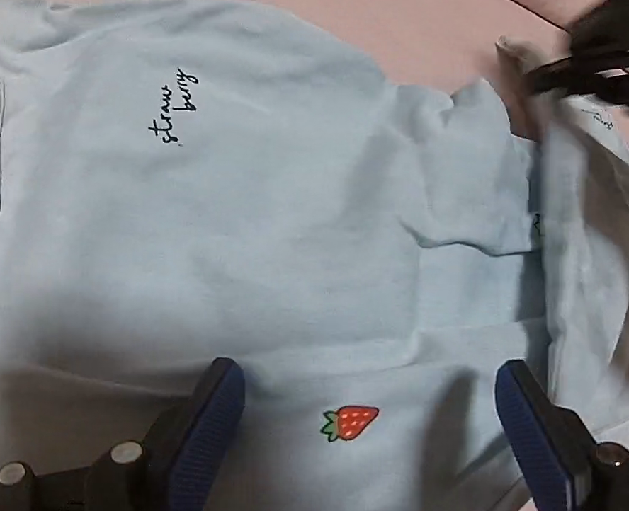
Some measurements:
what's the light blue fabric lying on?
a pinkish surface

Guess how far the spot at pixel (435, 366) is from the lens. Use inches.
About 5.1 inches.

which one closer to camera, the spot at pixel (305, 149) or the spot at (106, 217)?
The spot at (106, 217).

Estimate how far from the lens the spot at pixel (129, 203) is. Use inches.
About 4.8 inches.

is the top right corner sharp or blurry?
somewhat blurry

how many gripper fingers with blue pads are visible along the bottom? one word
Two

